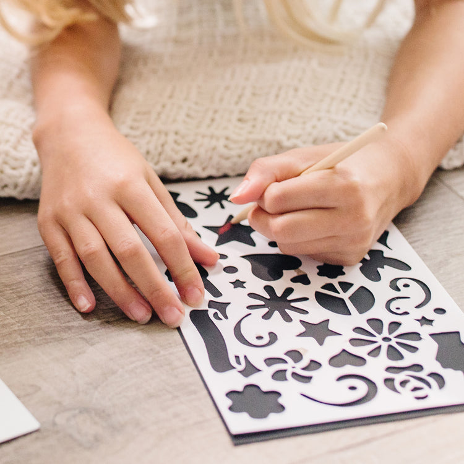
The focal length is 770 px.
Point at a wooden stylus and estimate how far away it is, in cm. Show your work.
Location: (331, 159)
Edges: (230, 221), (386, 125)
Apparent span = √((386 - 230)² + (221 - 125)²) = 183 px
Real span ≈ 12.0 cm
Depth = focal length · real span / apparent span = 770 · 12.0 / 183 = 50.5 cm
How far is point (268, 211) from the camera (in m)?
0.542
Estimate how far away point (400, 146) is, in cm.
59.3
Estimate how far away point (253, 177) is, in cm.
54.1
